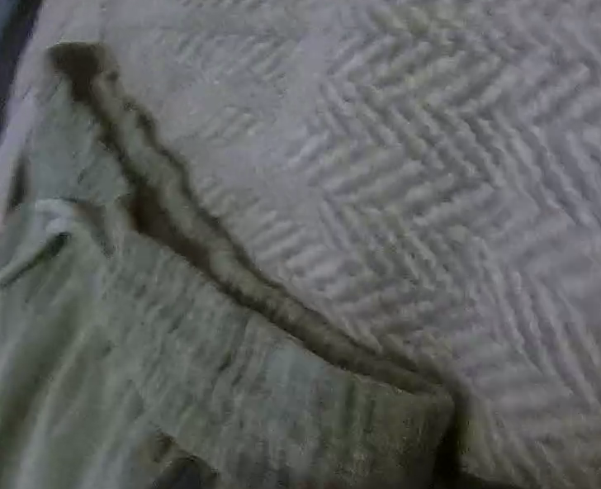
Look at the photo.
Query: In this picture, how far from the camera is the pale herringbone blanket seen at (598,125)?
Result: about 0.096 metres
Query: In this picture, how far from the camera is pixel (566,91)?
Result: about 0.102 metres
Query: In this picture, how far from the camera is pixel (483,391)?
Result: about 0.111 metres
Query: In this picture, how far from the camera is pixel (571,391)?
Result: about 0.095 metres
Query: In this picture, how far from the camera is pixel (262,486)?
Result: about 0.117 metres
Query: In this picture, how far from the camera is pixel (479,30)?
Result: about 0.120 metres
